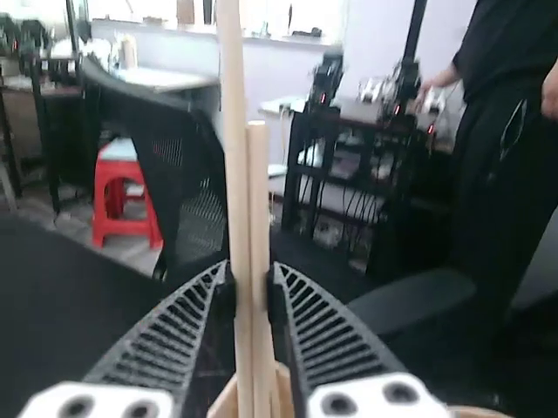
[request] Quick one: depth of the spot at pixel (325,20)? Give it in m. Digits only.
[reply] 1.81
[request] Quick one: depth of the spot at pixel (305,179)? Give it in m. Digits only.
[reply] 1.42
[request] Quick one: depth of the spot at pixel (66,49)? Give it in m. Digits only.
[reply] 1.78
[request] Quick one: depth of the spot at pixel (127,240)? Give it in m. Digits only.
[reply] 1.84
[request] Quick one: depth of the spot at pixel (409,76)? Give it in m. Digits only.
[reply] 1.11
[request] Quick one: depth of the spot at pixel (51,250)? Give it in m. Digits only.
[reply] 0.49
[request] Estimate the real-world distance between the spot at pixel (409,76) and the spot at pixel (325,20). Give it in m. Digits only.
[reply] 0.86
